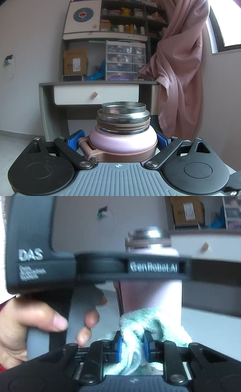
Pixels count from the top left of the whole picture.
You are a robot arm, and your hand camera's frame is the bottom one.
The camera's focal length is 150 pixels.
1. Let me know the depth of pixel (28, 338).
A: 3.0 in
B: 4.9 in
B
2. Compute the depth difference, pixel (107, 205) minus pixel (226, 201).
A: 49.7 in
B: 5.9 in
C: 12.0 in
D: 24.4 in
A
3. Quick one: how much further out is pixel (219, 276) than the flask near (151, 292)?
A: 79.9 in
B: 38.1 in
B
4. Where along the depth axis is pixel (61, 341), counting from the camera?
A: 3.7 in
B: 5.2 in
B
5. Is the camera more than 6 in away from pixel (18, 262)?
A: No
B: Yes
A
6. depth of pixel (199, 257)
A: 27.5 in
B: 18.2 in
A
